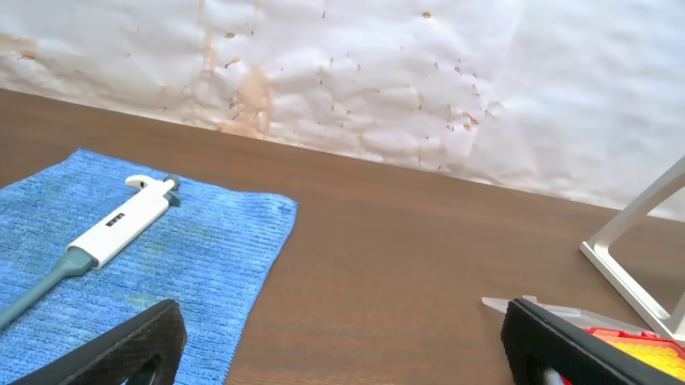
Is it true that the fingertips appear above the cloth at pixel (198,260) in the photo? No.
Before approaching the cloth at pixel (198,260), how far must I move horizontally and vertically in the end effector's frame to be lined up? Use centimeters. Left: 14.3 cm, down: 13.0 cm.
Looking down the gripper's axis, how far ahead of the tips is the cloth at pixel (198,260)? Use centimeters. 18.8 cm.
